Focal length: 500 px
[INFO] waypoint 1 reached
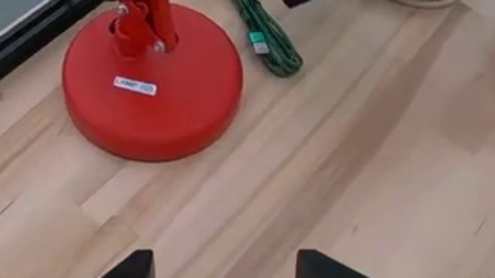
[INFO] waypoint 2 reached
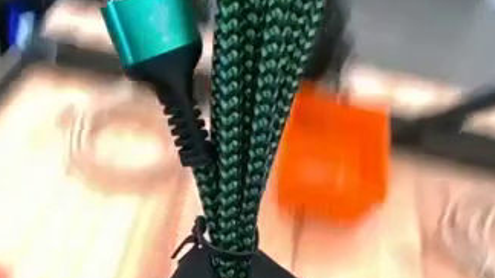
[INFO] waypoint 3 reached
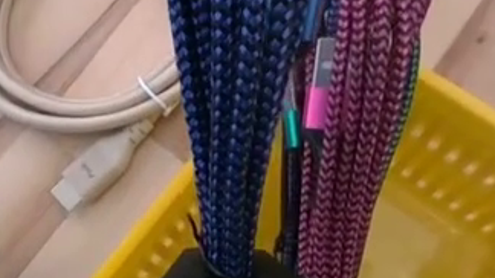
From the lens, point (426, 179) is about 201 millimetres away.
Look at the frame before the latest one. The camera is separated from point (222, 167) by 89 millimetres.
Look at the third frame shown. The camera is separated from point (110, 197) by 223 millimetres.
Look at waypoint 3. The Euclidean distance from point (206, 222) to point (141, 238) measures 64 millimetres.
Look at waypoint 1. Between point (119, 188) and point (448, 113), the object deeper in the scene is point (448, 113).
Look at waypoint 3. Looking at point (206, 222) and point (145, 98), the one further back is point (145, 98).
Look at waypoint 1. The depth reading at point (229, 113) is 399 millimetres.
